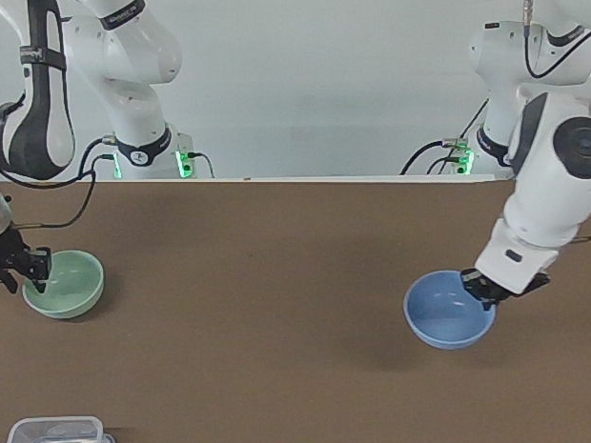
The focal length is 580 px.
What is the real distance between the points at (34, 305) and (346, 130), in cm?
121.5
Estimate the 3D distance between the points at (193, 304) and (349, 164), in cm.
113.1
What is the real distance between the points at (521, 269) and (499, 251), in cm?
3.3
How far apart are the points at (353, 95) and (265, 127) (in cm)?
30.1
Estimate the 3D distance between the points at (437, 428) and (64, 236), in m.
0.793
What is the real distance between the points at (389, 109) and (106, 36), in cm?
99.5
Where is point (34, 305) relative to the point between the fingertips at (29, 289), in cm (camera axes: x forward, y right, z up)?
-1.8, 1.9, -2.8
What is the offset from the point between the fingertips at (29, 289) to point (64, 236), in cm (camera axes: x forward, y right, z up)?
11.8, 0.9, 10.4
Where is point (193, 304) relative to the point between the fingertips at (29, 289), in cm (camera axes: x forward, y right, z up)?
3.1, 28.1, -2.7
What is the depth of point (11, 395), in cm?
94.8
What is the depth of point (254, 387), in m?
0.967
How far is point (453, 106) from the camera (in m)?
1.858
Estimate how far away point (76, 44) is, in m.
1.088
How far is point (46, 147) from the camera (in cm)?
79.8
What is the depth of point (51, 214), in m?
1.174
